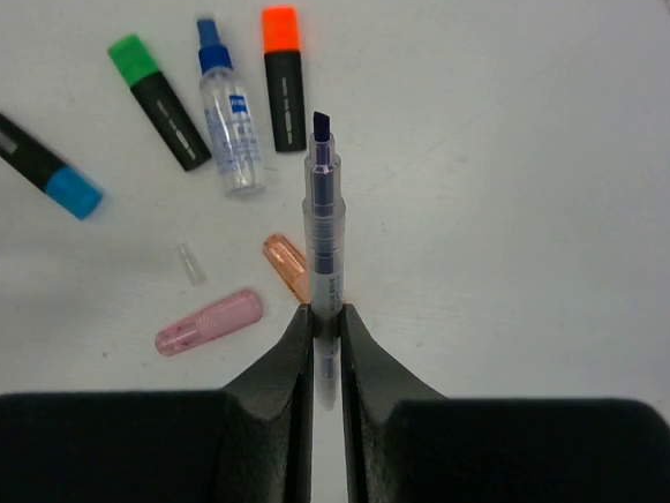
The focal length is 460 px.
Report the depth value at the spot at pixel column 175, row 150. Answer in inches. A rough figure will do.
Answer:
Looks like 13 inches.
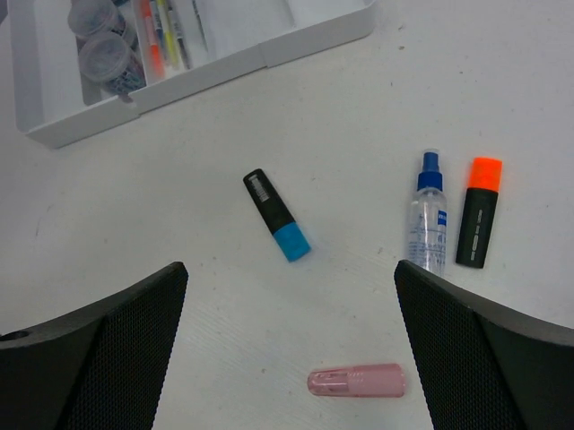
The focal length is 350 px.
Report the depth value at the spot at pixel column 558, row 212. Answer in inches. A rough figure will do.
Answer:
Looks like 13 inches.
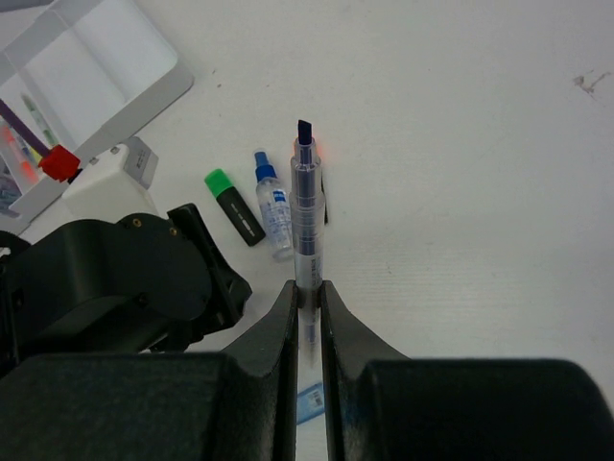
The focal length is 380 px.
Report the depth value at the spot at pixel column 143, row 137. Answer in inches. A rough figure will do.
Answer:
Looks like 20 inches.
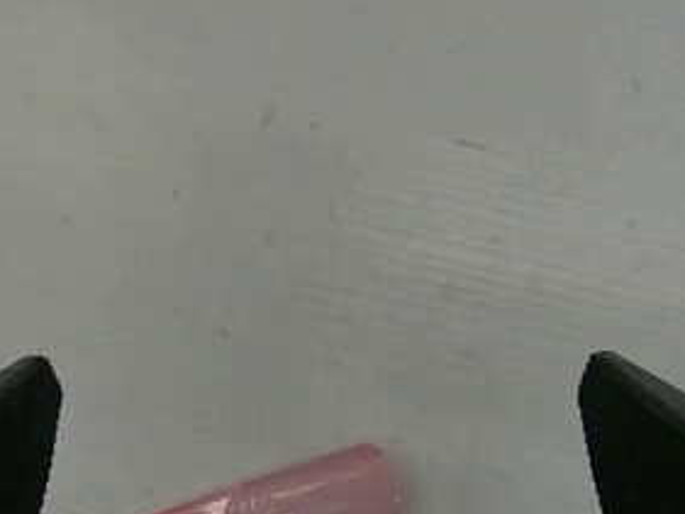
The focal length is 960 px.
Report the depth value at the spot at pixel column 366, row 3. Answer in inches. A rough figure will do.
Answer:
Looks like 12 inches.
